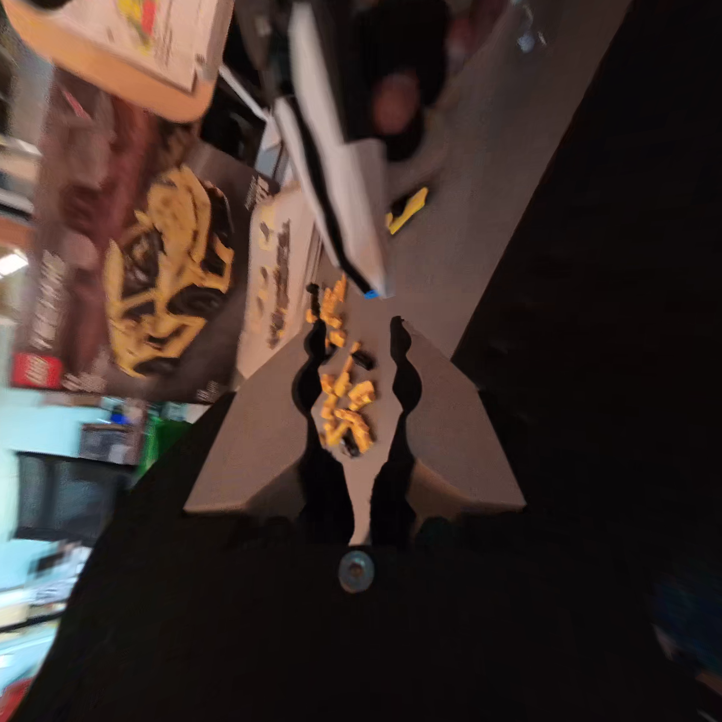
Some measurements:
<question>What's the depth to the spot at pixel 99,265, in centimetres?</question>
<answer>39.4</answer>
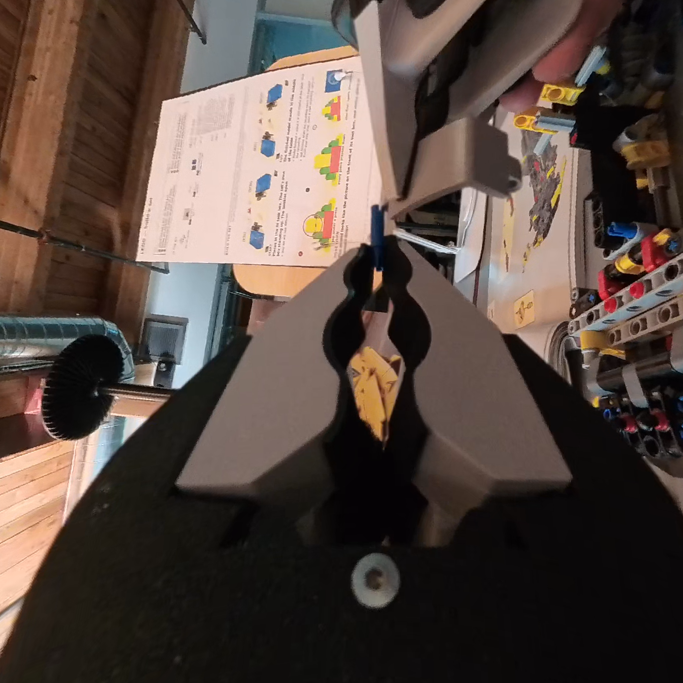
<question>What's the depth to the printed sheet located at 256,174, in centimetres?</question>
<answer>56.9</answer>
